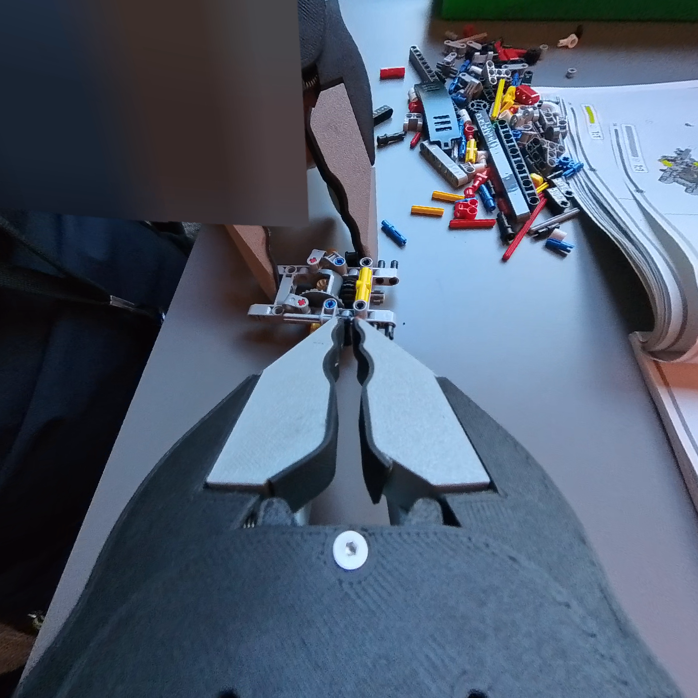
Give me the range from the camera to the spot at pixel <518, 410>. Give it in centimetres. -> 15.7 centimetres
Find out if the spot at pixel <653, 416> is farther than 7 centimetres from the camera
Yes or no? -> yes
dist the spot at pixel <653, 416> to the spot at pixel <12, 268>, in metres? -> 0.343 metres
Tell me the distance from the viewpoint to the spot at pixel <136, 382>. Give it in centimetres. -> 20.8 centimetres
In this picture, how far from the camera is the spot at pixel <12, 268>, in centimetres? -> 15.4 centimetres
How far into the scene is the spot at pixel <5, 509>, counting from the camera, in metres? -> 0.168 metres
